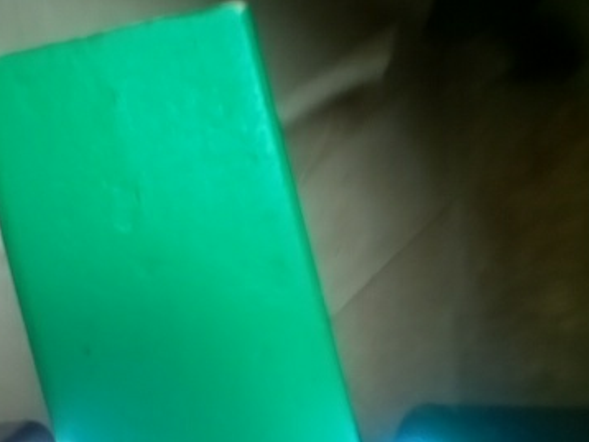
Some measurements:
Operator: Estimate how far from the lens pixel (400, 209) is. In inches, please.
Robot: It's roughly 5.6 in from the lens.
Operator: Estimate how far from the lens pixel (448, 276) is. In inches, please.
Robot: It's roughly 5.6 in from the lens.
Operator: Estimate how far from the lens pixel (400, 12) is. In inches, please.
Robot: It's roughly 5.6 in from the lens.
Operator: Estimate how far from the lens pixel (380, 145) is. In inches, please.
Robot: It's roughly 5.6 in from the lens.
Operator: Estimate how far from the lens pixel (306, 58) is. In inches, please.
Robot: It's roughly 5.4 in from the lens.
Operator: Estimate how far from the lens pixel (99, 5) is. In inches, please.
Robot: It's roughly 4.8 in from the lens.
